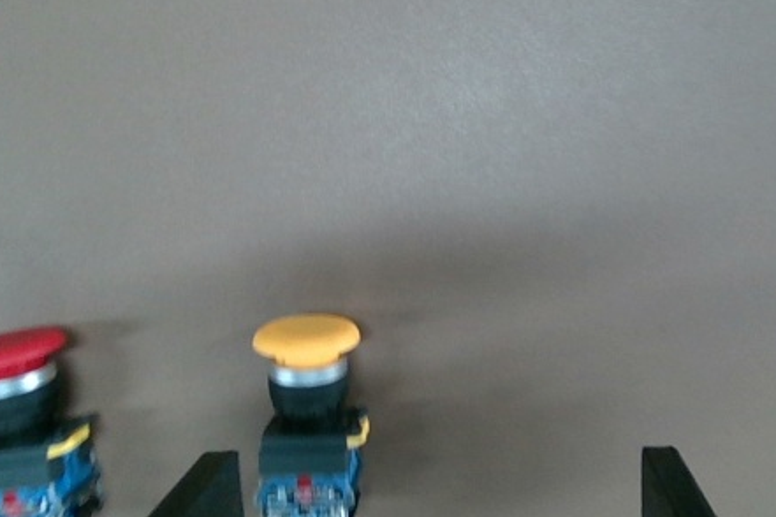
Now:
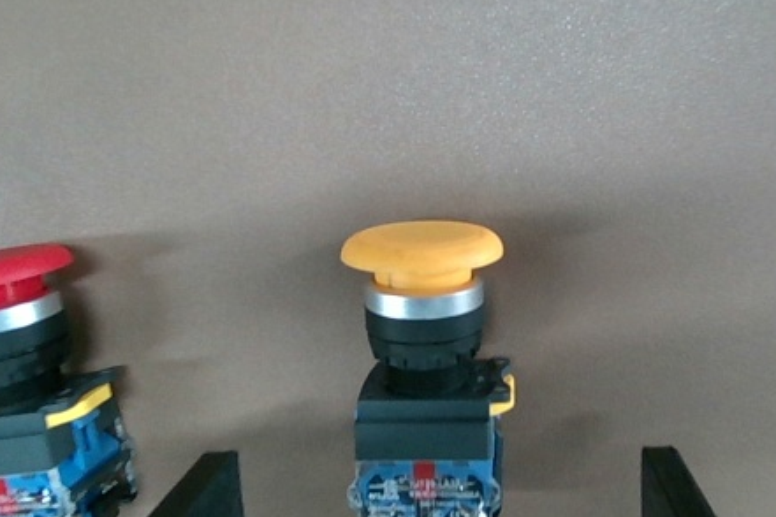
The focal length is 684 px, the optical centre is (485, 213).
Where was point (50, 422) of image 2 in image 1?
[49, 454]
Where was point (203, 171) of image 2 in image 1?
[159, 278]
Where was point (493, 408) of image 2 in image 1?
[350, 442]
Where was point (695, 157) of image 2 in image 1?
[494, 274]
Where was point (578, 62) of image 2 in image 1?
[416, 210]
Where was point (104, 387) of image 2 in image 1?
[85, 428]
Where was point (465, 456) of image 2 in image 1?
[331, 473]
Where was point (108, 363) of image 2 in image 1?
[86, 410]
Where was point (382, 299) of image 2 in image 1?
[279, 372]
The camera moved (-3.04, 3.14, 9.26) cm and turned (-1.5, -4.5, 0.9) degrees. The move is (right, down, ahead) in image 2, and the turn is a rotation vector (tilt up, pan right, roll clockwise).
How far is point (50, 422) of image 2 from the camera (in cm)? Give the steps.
Match in image 1: (49, 454)
Lens distortion: small
Corrected for the turn = (49, 454) rotated by (1.5, 4.5, -0.9) degrees = (128, 430)
Parallax in x = 128 − 50 = 78 px
Pixels from centre = 128 − 485 = -357 px
Depth = (focal length × move right − pixels from centre × move ahead) ÷ parallax = (684 × (-3.04) − (-357) × 9.26) ÷ 78 = (-2079.36 − (-3305.82)) ÷ 78 = 1226.46 ÷ 78 = 15.7 cm
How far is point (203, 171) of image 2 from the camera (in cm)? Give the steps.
Match in image 1: (159, 278)
Lens distortion: small
Corrected for the turn = (159, 278) rotated by (1.5, 4.5, -0.9) degrees = (224, 263)
Parallax in y = 263 − 171 = 92 px
Pixels from centre = 263 − 213 = 50 px
Depth = (focal length × move down − pixels from centre × move ahead) ÷ parallax = (684 × 3.14 − 50 × 9.26) ÷ 92 = (2147.76 − 463) ÷ 92 = 1684.76 ÷ 92 = 18.3 cm
